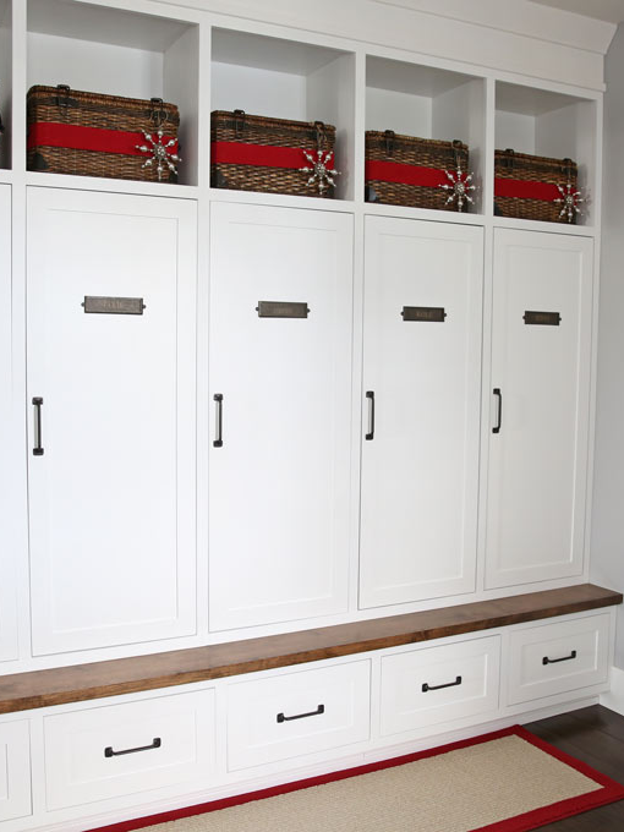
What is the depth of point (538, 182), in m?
3.127
